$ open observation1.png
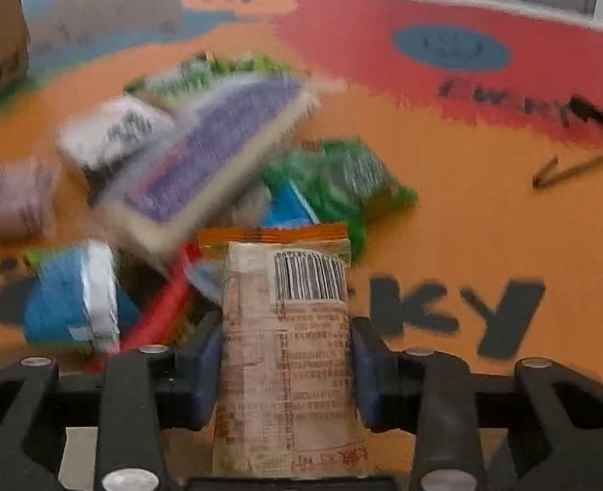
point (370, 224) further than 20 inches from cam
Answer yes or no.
No.

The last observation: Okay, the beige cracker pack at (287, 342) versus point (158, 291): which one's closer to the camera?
The beige cracker pack at (287, 342).

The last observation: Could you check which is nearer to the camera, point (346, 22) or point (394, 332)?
Point (394, 332).

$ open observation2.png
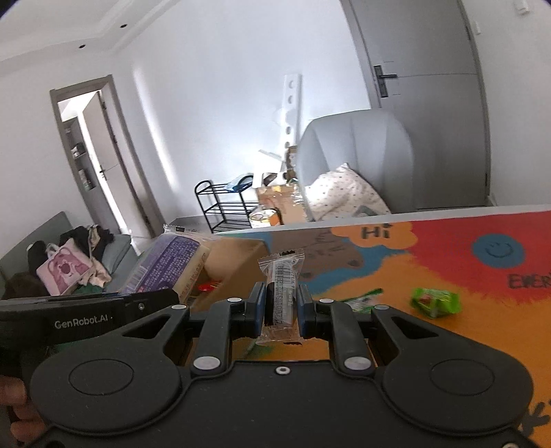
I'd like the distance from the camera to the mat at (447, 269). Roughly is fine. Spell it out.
Twelve inches.

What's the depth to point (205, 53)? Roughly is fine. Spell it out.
Seventy-one inches.

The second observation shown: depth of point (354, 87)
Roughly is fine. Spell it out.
Sixty-two inches.

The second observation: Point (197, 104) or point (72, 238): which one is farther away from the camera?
Point (197, 104).

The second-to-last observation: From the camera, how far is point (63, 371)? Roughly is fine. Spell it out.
Eight inches.

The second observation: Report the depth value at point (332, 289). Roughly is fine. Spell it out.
Fourteen inches.

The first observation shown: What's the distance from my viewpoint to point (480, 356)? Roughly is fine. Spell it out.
Eight inches.

